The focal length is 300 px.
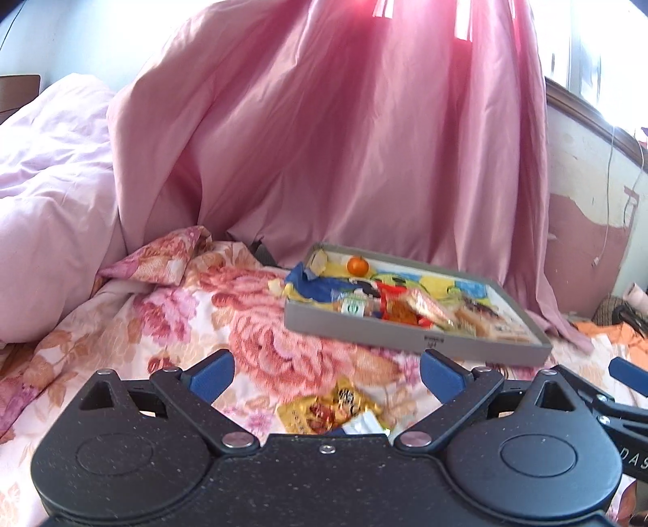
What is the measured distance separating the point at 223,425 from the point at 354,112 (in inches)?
22.72

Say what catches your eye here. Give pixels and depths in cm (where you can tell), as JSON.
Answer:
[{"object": "shallow grey box", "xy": [409, 339], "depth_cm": 31.6}, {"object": "small orange fruit", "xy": [357, 266], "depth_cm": 50.1}, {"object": "yellow snack packet", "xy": [324, 410], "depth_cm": 29.8}, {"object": "floral bedspread", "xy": [182, 324], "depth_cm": 33.7}, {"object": "pale pink duvet", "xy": [49, 203]}]

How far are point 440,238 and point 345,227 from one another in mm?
200

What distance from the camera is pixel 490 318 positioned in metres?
0.350

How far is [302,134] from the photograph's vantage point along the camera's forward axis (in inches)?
23.38

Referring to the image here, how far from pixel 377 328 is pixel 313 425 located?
0.121m

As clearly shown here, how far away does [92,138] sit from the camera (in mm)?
387

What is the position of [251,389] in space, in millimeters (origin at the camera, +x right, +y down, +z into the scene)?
(-84, 121, 313)

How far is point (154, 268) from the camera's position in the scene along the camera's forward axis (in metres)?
0.352

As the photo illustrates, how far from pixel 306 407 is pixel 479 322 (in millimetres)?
231

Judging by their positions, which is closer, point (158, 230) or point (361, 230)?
point (158, 230)

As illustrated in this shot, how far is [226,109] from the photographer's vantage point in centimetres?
38.7

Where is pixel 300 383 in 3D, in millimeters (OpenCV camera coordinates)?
(-30, 116, 327)

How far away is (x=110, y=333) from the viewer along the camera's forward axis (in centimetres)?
31.4

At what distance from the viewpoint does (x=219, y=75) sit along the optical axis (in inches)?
15.53

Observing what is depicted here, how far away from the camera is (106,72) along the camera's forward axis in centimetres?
54.1

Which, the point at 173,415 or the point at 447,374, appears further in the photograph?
the point at 447,374

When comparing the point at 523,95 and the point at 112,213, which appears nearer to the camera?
the point at 112,213
